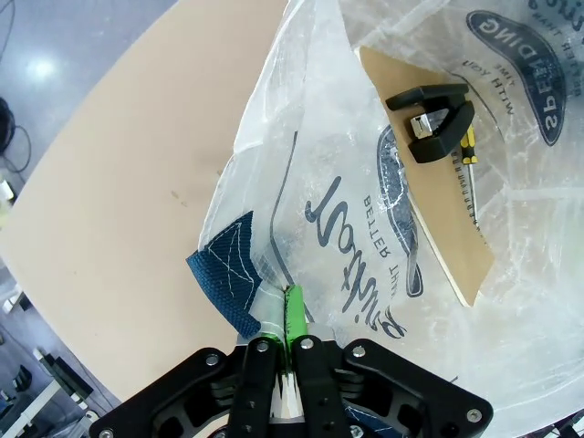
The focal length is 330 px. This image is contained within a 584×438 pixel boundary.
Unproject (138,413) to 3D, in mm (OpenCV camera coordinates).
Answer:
(-43, 54, 76)

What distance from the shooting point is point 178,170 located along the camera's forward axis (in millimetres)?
346

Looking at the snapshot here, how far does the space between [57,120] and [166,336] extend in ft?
4.473

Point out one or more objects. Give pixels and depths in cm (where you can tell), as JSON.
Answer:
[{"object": "screwdriver", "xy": [467, 151], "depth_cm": 27.8}, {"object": "flat tan packet", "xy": [429, 195]}]

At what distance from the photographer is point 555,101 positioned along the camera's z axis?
0.194 m

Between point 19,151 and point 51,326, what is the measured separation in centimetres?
138.9

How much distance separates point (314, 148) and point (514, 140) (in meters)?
0.232

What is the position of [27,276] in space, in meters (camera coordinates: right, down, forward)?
(-0.404, 0.083, 0.388)

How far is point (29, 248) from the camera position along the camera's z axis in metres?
0.378

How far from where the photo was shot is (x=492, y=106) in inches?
10.34

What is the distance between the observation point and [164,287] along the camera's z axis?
37.7 centimetres

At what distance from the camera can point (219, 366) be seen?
0.098 m

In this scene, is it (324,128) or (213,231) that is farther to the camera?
(324,128)

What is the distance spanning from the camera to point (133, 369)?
0.409 m

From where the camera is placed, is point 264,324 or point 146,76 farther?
point 146,76

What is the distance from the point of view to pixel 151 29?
31.2 cm

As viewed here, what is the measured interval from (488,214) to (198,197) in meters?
0.305

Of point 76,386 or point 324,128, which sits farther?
point 76,386
